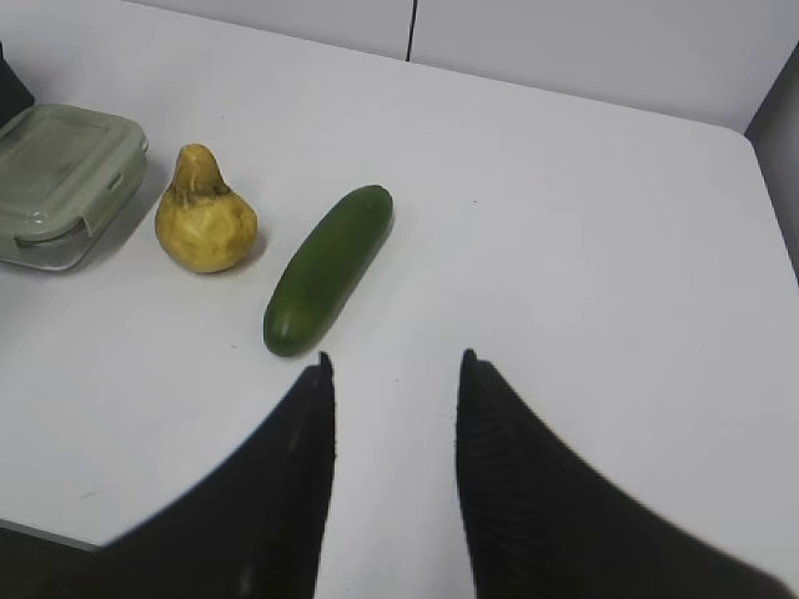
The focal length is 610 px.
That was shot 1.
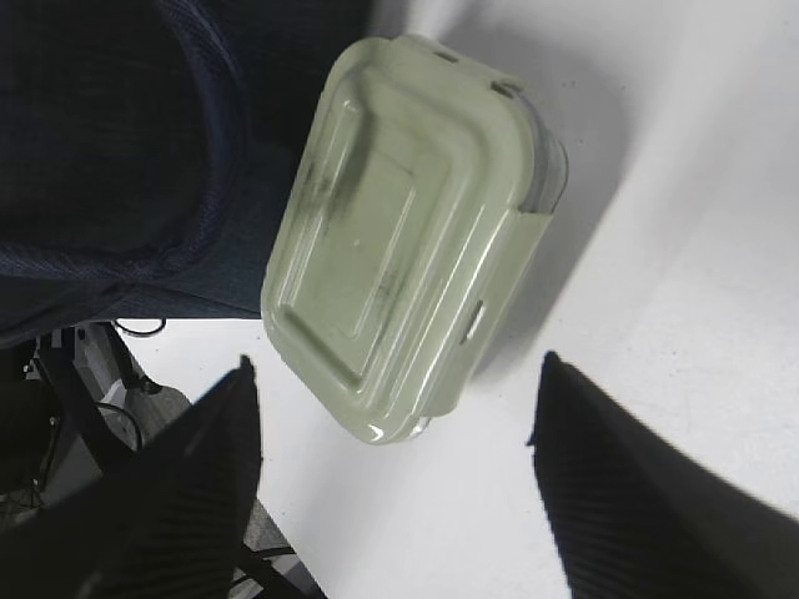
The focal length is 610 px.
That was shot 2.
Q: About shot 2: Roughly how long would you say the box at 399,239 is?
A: 14.4 centimeters
